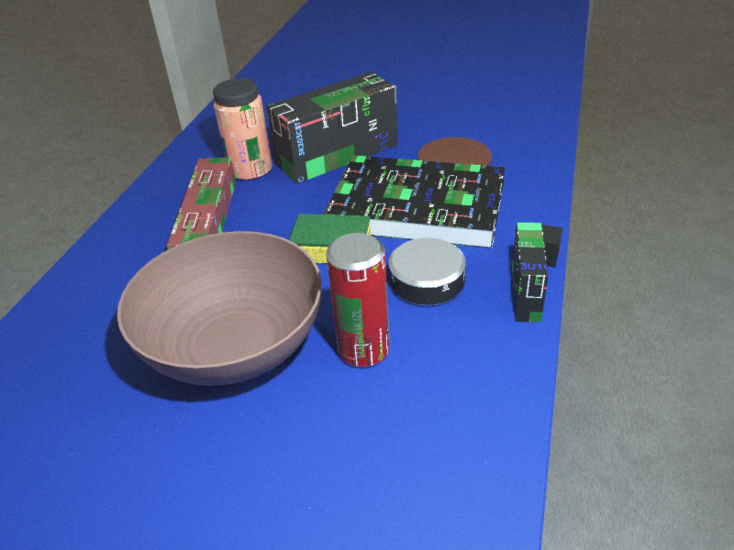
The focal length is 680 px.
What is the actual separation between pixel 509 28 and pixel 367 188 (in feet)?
2.123

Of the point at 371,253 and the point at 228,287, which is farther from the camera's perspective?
the point at 228,287

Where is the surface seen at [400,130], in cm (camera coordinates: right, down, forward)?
(5.1, -22.2, 104.8)

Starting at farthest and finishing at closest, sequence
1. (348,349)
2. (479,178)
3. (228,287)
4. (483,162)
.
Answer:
(483,162) > (479,178) > (228,287) > (348,349)

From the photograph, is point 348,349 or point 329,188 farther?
point 329,188

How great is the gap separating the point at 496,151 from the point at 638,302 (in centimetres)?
95.6

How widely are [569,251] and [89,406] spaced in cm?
153.0

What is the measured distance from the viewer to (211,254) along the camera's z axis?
0.754 meters

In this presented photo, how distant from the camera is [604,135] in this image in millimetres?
2407

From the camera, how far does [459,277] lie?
734 mm

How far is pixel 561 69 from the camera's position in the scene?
3.878 ft

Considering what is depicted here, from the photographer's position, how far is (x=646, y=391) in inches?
60.42

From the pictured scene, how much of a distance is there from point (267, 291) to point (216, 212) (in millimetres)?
153

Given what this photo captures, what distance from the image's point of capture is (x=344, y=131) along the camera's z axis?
945 millimetres

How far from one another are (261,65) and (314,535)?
0.947m

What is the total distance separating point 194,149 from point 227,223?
211 mm

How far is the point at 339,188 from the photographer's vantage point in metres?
0.885

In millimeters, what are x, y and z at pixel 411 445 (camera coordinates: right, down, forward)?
(40, 152, 608)

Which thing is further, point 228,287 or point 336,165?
point 336,165

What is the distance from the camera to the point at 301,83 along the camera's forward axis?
119.6cm

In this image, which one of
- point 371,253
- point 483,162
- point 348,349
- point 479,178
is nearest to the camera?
point 371,253

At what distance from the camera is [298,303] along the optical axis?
0.724m

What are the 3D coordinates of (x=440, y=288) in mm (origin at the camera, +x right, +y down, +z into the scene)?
(79, 14, 726)
